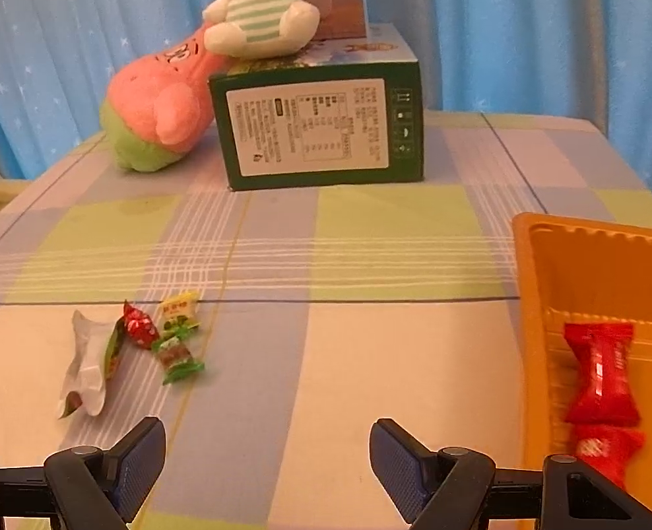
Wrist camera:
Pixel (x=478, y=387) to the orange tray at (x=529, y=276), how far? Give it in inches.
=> 3 in
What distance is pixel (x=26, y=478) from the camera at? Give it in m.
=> 0.07 m
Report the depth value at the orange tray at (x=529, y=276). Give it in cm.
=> 28 cm
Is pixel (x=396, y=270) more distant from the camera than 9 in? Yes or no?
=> yes
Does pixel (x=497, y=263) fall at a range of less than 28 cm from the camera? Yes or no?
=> no
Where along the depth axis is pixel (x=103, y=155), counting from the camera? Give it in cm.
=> 66 cm
